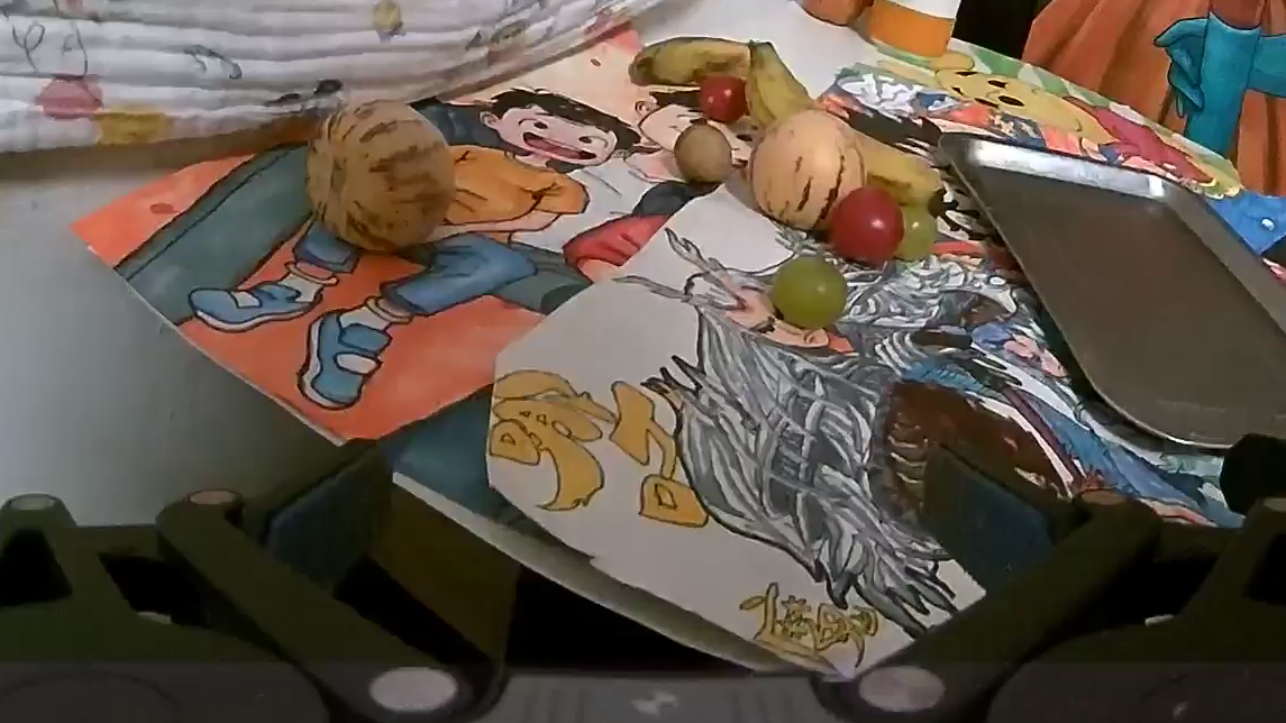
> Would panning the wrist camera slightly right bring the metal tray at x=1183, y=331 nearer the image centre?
Yes
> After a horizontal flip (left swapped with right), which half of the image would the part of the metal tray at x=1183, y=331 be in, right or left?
Left
